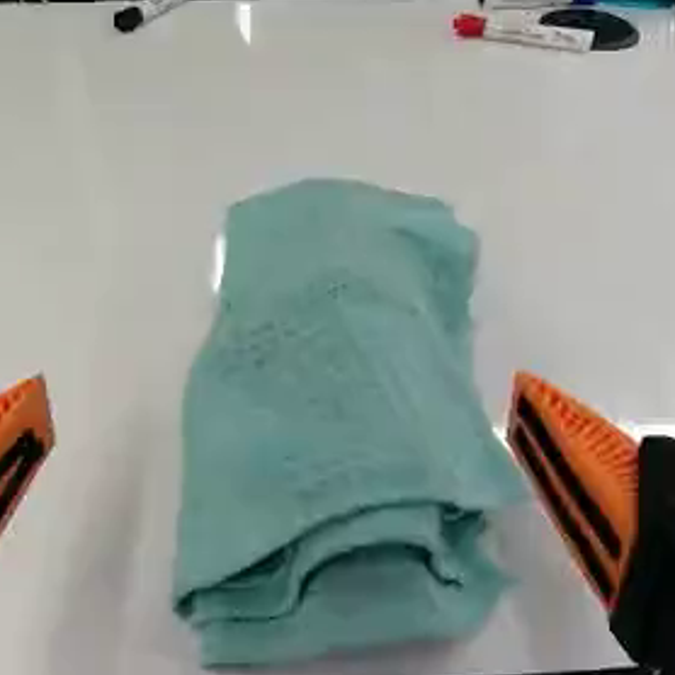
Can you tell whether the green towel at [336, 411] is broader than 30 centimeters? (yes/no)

no

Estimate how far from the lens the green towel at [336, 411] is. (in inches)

about 8.3 inches

